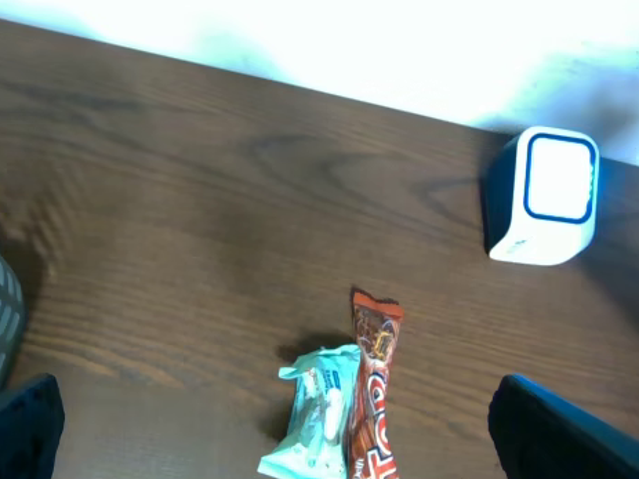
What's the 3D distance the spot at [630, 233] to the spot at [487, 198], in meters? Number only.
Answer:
0.183
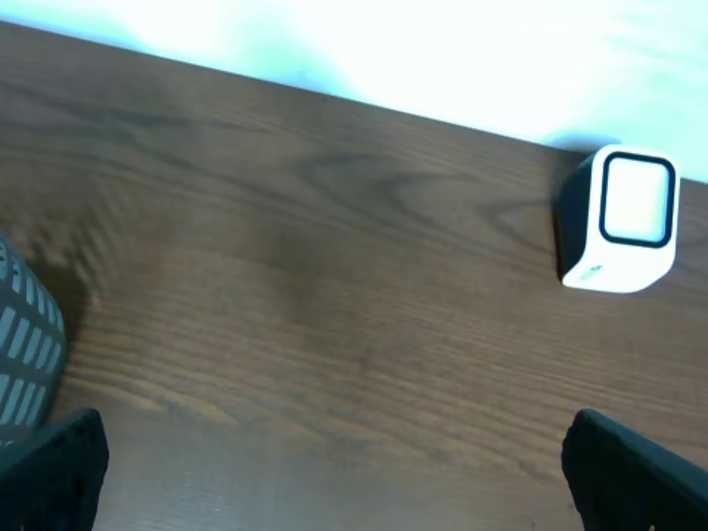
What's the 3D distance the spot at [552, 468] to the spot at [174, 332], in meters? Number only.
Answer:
0.348
